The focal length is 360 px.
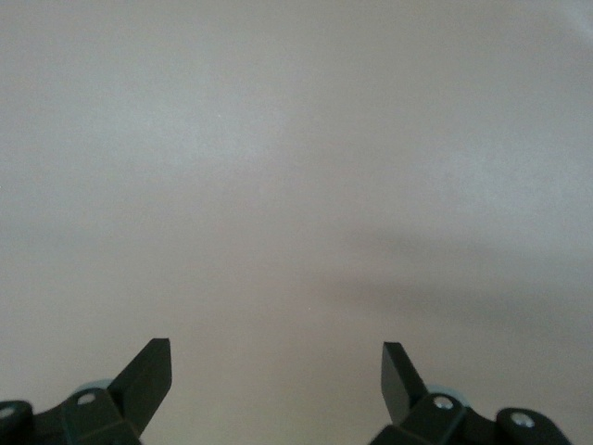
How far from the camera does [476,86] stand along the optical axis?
570 millimetres

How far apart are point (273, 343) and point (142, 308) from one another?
236 millimetres

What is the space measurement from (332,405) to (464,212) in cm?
40.5

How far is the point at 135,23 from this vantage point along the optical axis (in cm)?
56.6

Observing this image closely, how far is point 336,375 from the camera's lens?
62.8 centimetres

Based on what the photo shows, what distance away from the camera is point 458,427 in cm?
9.6

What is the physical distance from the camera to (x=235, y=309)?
24.28 inches

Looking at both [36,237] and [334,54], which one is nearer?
[334,54]

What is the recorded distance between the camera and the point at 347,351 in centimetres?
62.2

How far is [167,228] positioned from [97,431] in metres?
0.548

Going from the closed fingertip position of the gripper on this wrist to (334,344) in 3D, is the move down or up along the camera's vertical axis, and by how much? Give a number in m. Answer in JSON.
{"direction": "down", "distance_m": 0.142}

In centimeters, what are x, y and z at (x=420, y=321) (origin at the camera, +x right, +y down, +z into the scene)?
(20.7, 16.2, 61.4)

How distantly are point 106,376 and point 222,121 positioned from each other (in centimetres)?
49.3

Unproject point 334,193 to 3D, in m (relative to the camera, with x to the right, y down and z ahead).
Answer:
(0.058, -0.055, 0.592)

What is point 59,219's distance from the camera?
1.979 feet

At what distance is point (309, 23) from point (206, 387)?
2.083 feet

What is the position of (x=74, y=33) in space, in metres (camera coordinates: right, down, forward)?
(-0.359, -0.308, 0.569)

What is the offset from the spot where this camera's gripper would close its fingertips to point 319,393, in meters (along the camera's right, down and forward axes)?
(0.045, 0.233, 0.468)

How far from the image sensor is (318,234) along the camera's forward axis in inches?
23.63

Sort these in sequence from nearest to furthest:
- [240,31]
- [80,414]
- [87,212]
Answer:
[80,414], [240,31], [87,212]

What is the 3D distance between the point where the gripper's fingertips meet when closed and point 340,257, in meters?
0.447

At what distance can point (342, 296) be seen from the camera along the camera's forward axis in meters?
0.611

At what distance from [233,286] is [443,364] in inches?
15.36

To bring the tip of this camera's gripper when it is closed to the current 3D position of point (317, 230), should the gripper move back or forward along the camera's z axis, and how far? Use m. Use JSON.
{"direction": "forward", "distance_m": 0.435}

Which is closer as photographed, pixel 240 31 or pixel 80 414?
pixel 80 414

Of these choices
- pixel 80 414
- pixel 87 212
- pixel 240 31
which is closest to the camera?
pixel 80 414
